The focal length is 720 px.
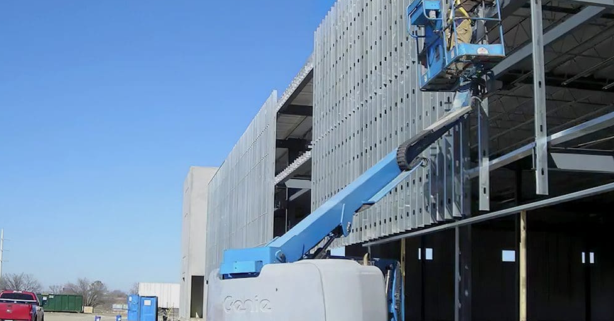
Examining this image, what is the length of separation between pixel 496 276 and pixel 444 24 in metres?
33.6

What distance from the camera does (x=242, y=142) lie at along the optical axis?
45244mm

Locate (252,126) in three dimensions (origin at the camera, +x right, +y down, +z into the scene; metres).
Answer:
(-3.19, -1.97, 41.99)

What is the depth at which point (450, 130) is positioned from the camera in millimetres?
16290

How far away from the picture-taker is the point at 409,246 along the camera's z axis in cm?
4060

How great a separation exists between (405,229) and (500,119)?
38.3 feet

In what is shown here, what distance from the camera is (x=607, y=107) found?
2538 cm

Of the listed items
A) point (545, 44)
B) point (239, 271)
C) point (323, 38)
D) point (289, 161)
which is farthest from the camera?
point (289, 161)

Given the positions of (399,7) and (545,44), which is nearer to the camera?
(545,44)

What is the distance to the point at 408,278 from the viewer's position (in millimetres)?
40207

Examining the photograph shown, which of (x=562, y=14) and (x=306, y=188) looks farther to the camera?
(x=306, y=188)

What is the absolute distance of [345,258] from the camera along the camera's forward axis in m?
11.6

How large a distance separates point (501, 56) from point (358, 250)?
14.8 meters

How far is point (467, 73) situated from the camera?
13.7m

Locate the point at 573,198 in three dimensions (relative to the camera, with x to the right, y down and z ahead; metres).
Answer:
(4.37, 0.62, 11.99)

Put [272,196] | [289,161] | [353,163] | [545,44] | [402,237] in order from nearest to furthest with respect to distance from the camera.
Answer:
[545,44] → [402,237] → [353,163] → [272,196] → [289,161]

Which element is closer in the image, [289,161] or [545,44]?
[545,44]

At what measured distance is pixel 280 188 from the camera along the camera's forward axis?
37654 millimetres

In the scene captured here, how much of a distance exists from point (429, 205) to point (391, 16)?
5.81 m

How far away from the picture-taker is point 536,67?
12320mm

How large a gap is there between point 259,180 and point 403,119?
20504 millimetres

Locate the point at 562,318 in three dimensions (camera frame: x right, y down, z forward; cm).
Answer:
(1560, 964, 4460)

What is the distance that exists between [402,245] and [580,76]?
29.0ft
